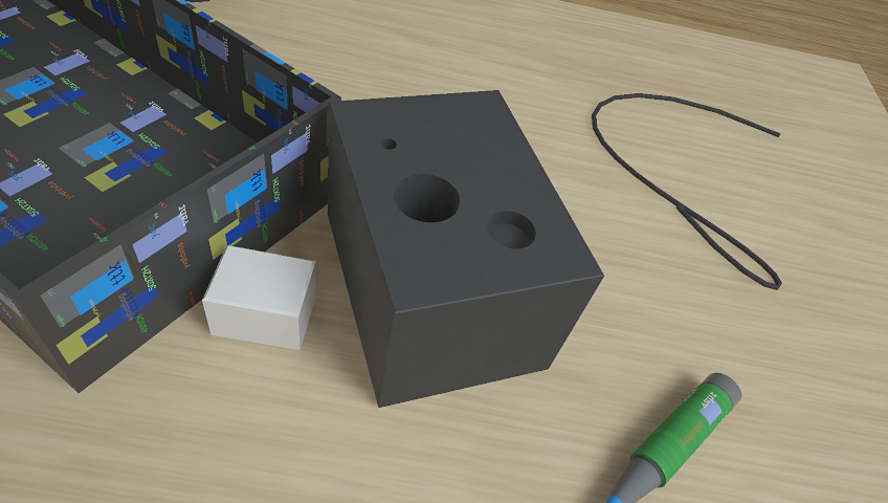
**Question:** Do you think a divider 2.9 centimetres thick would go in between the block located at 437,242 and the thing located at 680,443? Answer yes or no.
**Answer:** Yes.

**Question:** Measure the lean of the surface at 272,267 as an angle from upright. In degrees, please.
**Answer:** ~90 deg.

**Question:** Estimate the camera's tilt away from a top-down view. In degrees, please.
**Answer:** ~40 deg.

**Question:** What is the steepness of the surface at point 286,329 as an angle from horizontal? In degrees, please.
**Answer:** ~90 deg.

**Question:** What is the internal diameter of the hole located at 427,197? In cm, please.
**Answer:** ~2.8 centimetres.

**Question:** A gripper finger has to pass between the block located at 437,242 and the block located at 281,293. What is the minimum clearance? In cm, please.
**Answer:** ~1.6 centimetres.

